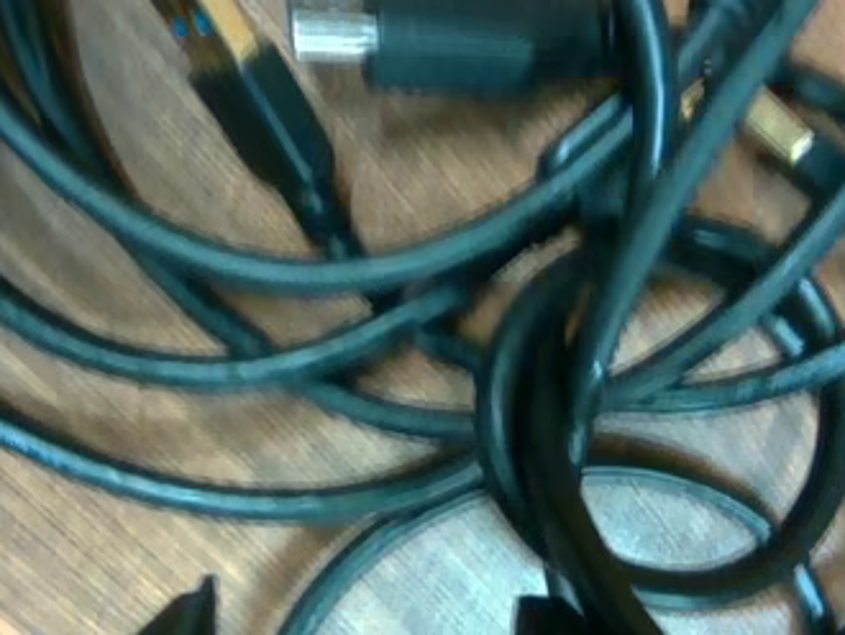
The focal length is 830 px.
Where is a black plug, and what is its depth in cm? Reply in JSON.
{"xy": [454, 24], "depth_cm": 10.6}
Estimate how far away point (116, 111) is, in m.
0.118
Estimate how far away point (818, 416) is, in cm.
14.7
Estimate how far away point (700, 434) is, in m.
0.145
